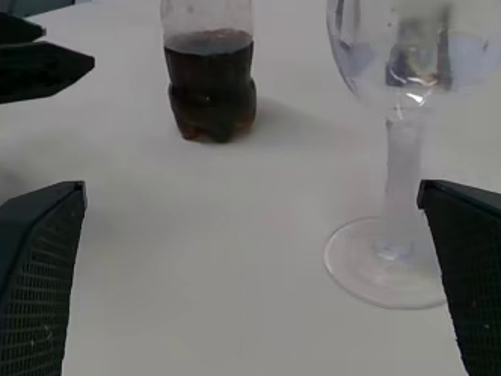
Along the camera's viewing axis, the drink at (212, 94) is 38.0 centimeters out.
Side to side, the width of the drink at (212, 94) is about 5.5 centimeters.
